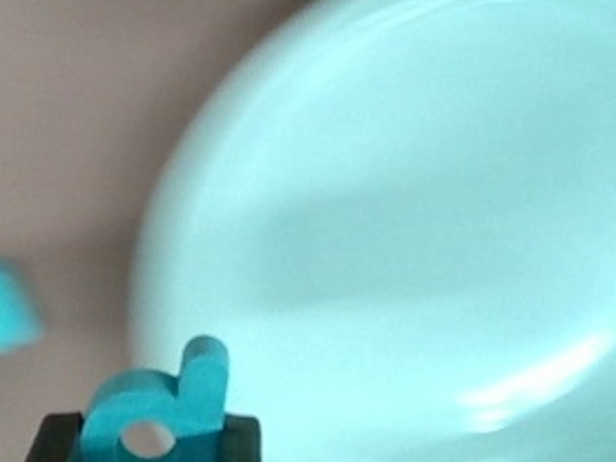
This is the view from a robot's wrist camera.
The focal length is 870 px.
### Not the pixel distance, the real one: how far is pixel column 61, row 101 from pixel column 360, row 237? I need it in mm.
92 millimeters

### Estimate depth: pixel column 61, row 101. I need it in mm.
219 millimeters

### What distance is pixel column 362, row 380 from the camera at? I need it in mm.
273 millimeters

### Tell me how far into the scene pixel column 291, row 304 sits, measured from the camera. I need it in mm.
254 millimeters

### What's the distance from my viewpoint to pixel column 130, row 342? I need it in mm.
255 millimeters

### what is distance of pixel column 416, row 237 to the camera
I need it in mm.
255 millimeters

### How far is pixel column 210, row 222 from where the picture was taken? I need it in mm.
231 millimeters

